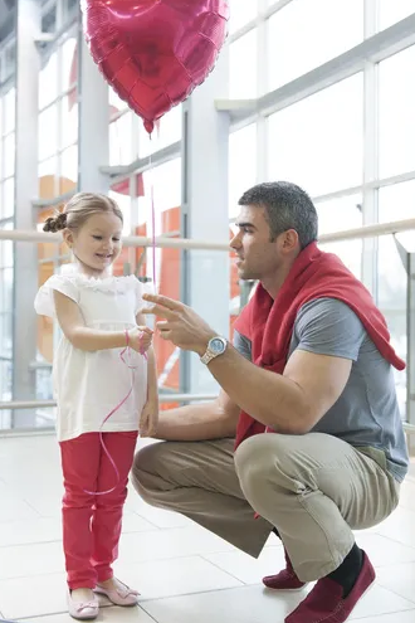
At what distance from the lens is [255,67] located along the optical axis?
712cm

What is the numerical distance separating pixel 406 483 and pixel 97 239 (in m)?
1.77

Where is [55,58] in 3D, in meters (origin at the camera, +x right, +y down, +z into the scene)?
(-1.87, -3.11, 10.03)

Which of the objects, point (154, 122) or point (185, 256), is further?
point (185, 256)

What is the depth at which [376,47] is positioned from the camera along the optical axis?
5223 millimetres

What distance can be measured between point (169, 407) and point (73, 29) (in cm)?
640

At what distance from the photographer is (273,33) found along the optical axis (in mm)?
6924

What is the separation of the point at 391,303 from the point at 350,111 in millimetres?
2710

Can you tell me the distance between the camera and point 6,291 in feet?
14.2

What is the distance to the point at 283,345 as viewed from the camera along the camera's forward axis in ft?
5.72

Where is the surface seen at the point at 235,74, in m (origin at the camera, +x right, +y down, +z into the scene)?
(0.26, -2.20, 7.59)

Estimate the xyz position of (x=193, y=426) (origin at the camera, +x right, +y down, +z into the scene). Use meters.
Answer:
(-0.03, 0.27, 1.95)

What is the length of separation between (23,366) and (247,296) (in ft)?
3.96

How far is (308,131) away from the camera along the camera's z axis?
6.43 m

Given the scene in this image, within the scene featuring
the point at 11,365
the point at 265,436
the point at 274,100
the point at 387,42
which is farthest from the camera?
the point at 274,100

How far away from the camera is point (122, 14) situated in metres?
1.89

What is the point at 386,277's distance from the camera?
3593 millimetres

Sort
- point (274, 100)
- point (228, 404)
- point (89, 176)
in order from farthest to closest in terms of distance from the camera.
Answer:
point (89, 176) → point (274, 100) → point (228, 404)

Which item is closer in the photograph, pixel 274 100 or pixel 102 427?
pixel 102 427

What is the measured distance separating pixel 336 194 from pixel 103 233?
4251mm

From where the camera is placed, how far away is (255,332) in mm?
1881

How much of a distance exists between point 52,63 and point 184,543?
8858 millimetres
